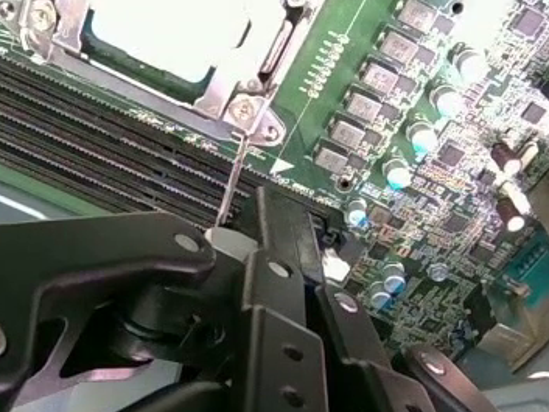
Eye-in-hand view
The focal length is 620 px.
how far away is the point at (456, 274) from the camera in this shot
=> ~24.3 cm
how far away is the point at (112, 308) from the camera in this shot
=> ~10.7 cm
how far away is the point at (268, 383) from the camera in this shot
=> ~8.3 cm
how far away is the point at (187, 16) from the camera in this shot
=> ~19.1 cm
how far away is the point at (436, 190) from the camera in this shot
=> ~22.6 cm
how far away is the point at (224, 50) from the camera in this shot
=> ~19.7 cm
